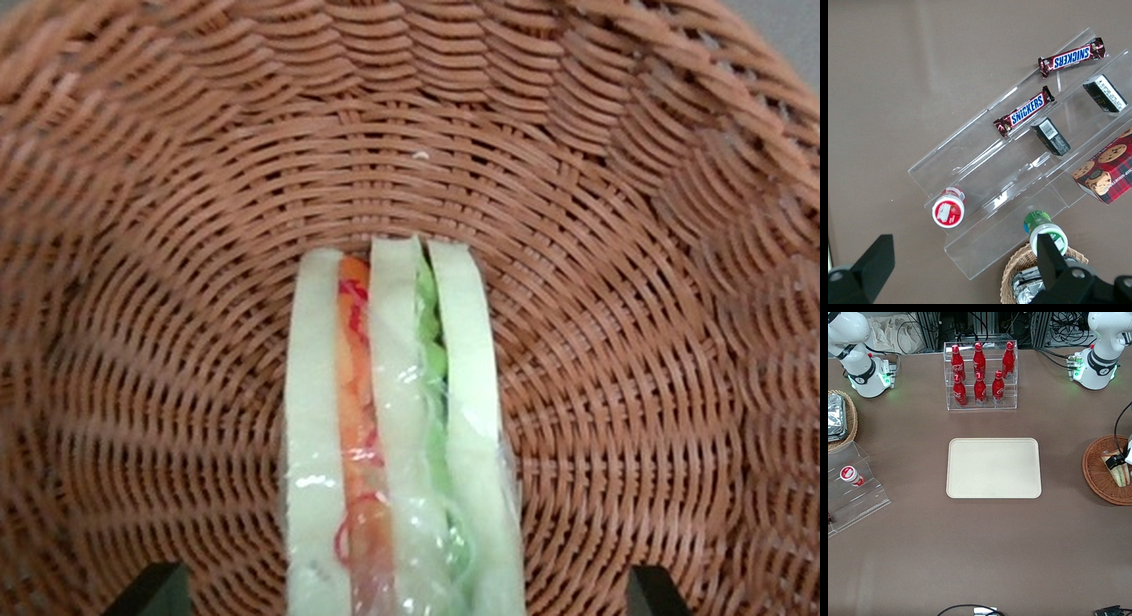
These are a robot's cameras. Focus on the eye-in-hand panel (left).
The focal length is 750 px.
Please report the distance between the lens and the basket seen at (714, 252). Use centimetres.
around 19.9 centimetres

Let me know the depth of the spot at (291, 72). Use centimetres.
around 21.1 centimetres

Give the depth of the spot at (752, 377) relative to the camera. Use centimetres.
around 20.1 centimetres

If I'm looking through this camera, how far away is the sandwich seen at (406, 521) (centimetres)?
around 15.1 centimetres

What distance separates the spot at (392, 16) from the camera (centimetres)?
around 19.2 centimetres

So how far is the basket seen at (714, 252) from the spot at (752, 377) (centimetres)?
around 3.7 centimetres

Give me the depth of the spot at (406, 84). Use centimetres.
around 21.2 centimetres

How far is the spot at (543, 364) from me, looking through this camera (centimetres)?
around 21.7 centimetres

